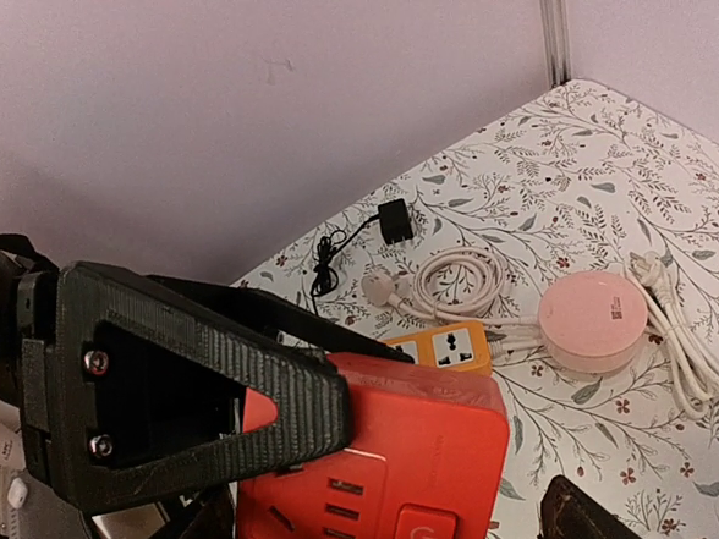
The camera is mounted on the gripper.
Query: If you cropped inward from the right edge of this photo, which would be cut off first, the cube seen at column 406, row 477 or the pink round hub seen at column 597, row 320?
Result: The pink round hub.
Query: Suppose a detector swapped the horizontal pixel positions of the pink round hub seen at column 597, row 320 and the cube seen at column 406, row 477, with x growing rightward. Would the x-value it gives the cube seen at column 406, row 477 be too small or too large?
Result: Too large.
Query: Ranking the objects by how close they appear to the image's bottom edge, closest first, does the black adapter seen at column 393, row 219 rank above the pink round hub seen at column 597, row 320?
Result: No.
